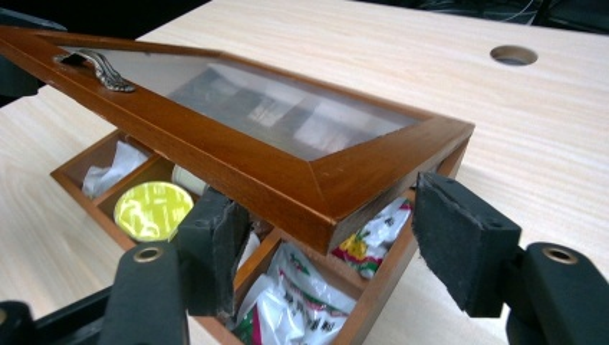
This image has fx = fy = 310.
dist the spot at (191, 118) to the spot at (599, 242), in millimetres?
269 mm
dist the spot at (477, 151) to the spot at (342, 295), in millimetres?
189 mm
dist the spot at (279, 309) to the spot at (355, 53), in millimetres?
351 mm
